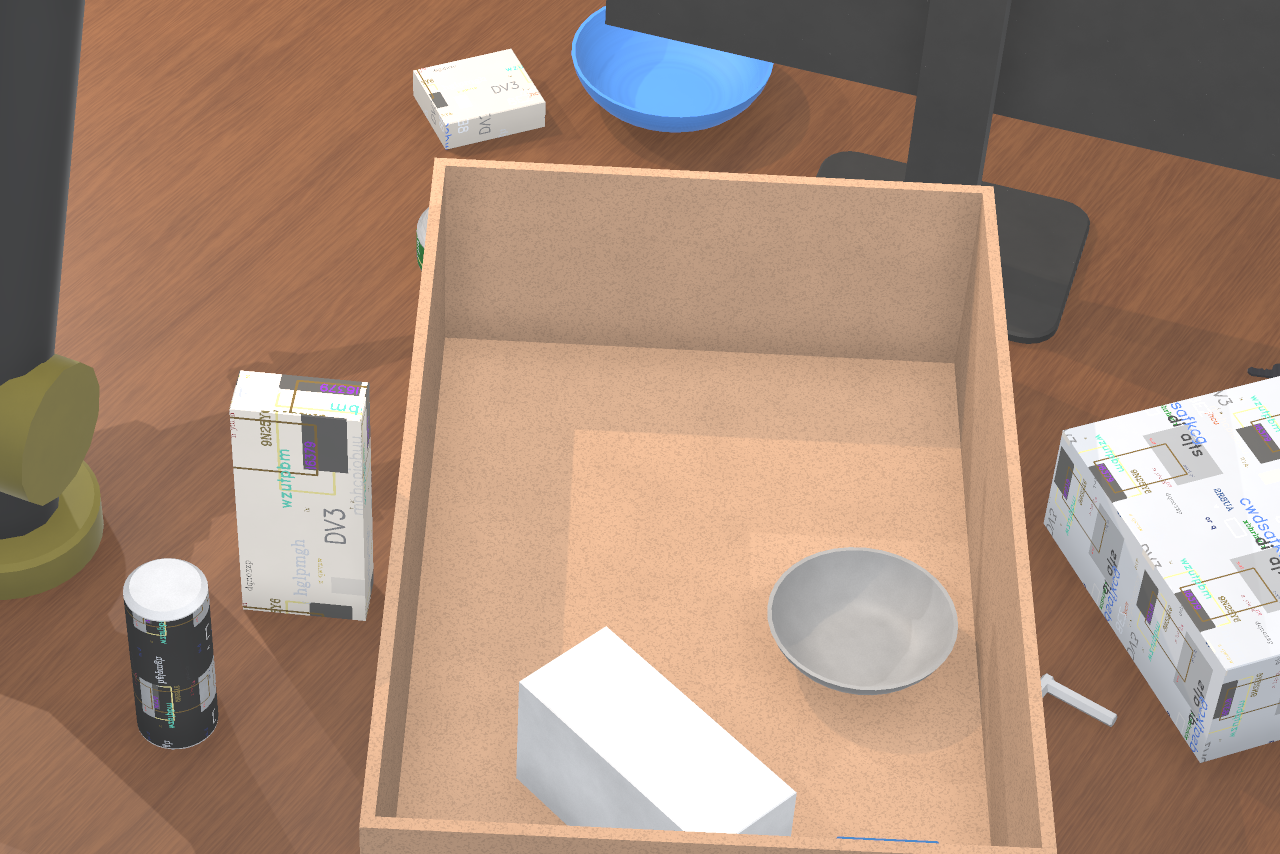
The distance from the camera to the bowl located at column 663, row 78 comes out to 2.48 m.
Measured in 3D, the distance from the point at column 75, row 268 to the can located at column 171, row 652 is 0.50 m.
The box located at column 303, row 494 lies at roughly 1.96 m from the camera.
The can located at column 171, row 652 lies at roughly 1.89 m from the camera.
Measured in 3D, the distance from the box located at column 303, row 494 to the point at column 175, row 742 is 0.18 m.
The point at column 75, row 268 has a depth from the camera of 2.29 m.
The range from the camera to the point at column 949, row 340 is 2.24 m.
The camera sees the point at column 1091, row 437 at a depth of 2.07 m.
